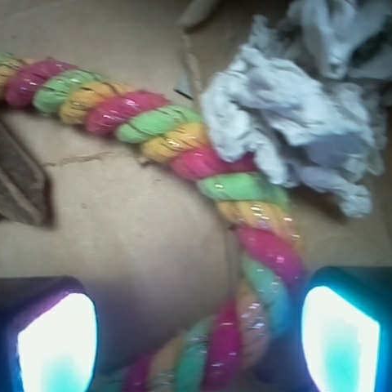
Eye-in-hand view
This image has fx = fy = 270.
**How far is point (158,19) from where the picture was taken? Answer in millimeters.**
91 millimeters

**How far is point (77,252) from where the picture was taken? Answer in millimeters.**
88 millimeters

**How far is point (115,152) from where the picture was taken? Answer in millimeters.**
91 millimeters

